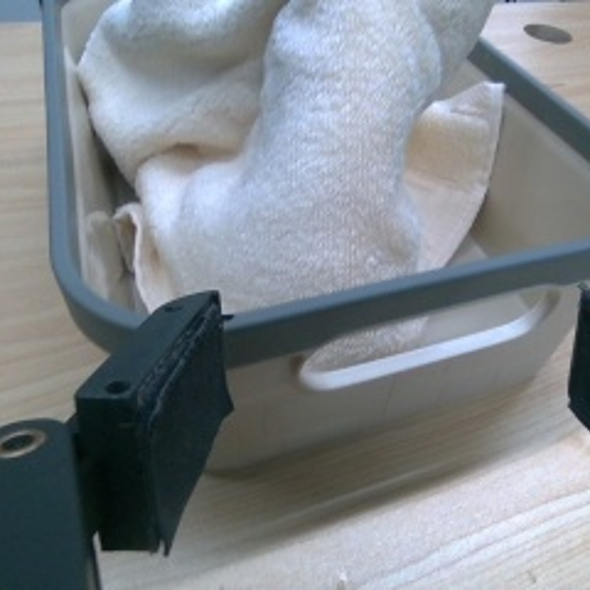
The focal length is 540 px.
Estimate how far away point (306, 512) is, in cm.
18.4
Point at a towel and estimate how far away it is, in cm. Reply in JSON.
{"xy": [303, 165], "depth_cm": 14.9}
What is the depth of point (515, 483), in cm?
19.9
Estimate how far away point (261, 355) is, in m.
0.13
